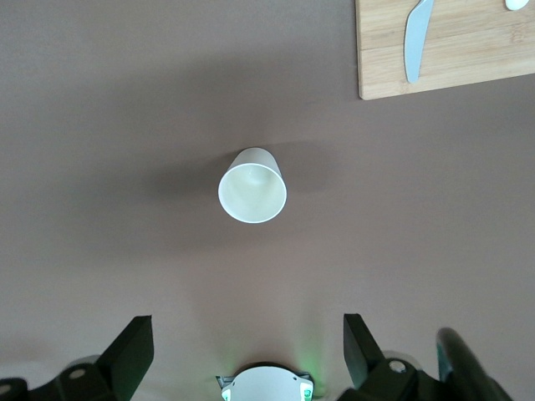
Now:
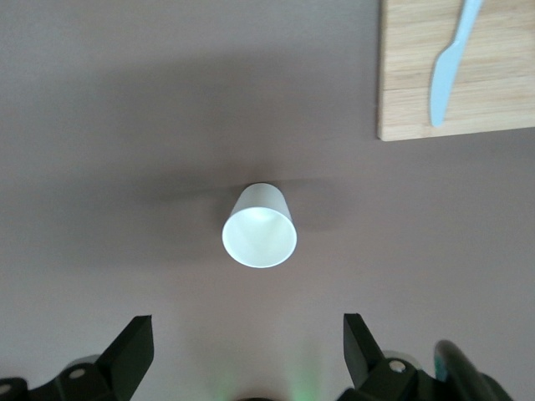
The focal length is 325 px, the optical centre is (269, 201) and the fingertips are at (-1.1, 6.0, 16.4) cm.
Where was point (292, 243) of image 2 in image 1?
[283, 196]
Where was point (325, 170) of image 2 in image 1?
[312, 132]
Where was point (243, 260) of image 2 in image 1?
[239, 216]
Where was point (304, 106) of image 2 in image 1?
[289, 71]
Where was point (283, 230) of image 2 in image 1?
[275, 189]
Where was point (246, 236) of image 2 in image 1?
[241, 197]
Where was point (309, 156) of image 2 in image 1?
[296, 119]
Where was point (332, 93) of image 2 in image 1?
[313, 57]
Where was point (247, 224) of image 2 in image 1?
[242, 186]
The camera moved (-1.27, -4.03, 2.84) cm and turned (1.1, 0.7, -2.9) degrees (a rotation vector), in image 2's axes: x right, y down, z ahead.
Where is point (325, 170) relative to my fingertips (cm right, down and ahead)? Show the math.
Same point in image 1: (312, 132)
Lens distortion: small
Corrected for the turn = (312, 132) rotated by (-1.1, -0.7, 2.9) degrees = (311, 141)
Parallax in y = 141 − 170 = -29 px
Pixels from centre = 141 − 201 = -60 px
Depth = (focal length × move down − pixels from centre × move ahead) ÷ parallax = (325 × (-4.03) − (-60) × 2.84) ÷ (-29) = (-1309.75 − (-170.4)) ÷ (-29) = -1139.35 ÷ (-29) = 39.3 cm
Right of the camera = (x − centre x) × depth ÷ focal length = (325 − 269) × 39.3 ÷ 325 = 6.8 cm
Down from the camera = (y − centre y) × depth ÷ focal length = (170 − 201) × 39.3 ÷ 325 = -3.7 cm
Offset = (right, down, depth) − fingertips = (6.8, -3.7, 39.3) − (-1.1, 6.0, 16.4) = (7.9, -9.7, 22.9) cm
Between the fingers? no
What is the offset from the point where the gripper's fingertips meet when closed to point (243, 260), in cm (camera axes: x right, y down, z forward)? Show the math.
Same point in image 1: (239, 216)
Lens distortion: small
Corrected for the turn = (239, 216) rotated by (-1.1, -0.7, 2.9) degrees = (234, 221)
Parallax in y = 221 − 260 = -39 px
Pixels from centre = 221 − 201 = 20 px
Depth = (focal length × move down − pixels from centre × move ahead) ÷ parallax = (325 × (-4.03) − 20 × 2.84) ÷ (-39) = (-1309.75 − 56.8) ÷ (-39) = -1366.55 ÷ (-39) = 35.0 cm
Right of the camera = (x − centre x) × depth ÷ focal length = (243 − 269) × 35.0 ÷ 325 = -2.8 cm
Down from the camera = (y − centre y) × depth ÷ focal length = (260 − 201) × 35.0 ÷ 325 = 6.4 cm
Offset = (right, down, depth) − fingertips = (-2.8, 6.4, 35.0) − (-1.1, 6.0, 16.4) = (-1.7, 0.4, 18.6) cm
Between the fingers? no
